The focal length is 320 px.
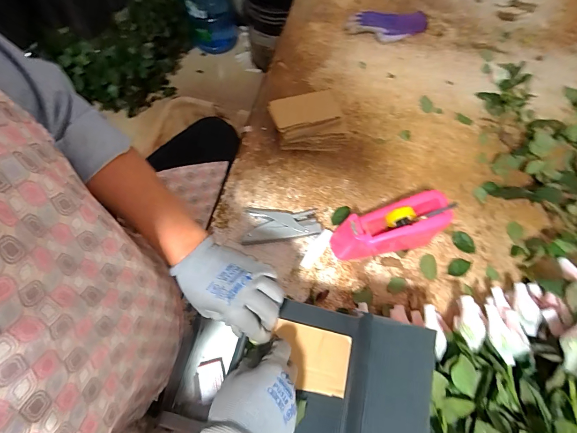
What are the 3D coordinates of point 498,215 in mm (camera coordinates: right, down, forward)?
(440, -2, 660)

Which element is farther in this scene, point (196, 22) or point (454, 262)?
point (196, 22)

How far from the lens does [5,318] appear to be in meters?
0.182

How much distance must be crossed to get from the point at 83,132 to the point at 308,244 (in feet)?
1.346

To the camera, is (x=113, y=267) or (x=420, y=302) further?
(x=420, y=302)

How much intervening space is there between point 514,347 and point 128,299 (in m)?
0.525

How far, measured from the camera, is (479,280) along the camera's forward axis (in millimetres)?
609

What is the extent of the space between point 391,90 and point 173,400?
795 mm

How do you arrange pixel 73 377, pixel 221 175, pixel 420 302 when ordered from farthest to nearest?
pixel 221 175 → pixel 420 302 → pixel 73 377

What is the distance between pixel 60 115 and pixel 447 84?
0.808 meters

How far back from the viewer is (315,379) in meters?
0.412

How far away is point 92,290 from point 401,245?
52.1 centimetres

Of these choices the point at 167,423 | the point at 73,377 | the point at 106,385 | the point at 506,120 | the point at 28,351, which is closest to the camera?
the point at 28,351

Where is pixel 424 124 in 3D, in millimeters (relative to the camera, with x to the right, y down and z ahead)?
(319, -216, 740)

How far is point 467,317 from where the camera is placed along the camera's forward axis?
49.5 centimetres

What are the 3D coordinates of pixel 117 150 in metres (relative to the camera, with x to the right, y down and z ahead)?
(-0.200, -0.078, 0.370)

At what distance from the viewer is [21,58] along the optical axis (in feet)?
0.975

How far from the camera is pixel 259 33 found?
1527 millimetres

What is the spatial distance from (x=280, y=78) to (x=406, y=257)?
1.663 feet

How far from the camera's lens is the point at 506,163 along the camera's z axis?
710 mm

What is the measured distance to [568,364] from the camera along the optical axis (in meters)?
0.414

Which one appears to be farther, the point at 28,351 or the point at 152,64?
the point at 152,64

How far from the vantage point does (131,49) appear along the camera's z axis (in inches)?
55.17
